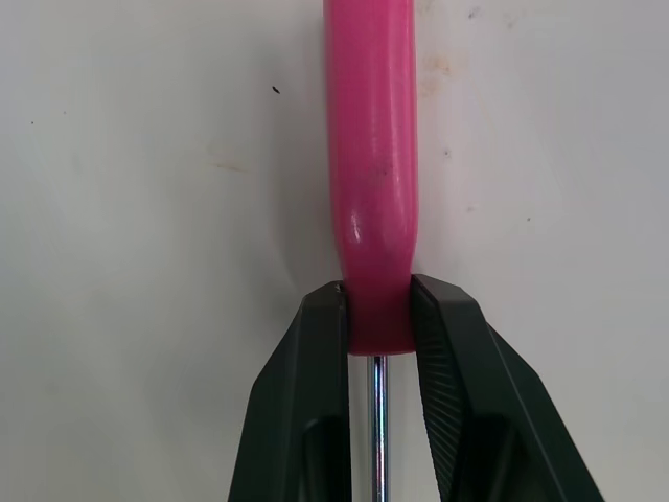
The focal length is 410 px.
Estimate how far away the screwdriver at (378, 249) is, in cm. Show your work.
Physical span ≈ 1.6 cm
Opposite edges: (338, 251), (412, 249)
Span in pixels = sqrt((412 - 338)^2 + (251 - 249)^2) = 74 px
Distance from the camera = focal length * physical span / span in pixels = 410 * 1.6 / 74 = 8.9 cm
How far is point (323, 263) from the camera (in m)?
0.103
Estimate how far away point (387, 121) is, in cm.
8.3
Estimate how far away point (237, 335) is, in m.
0.105
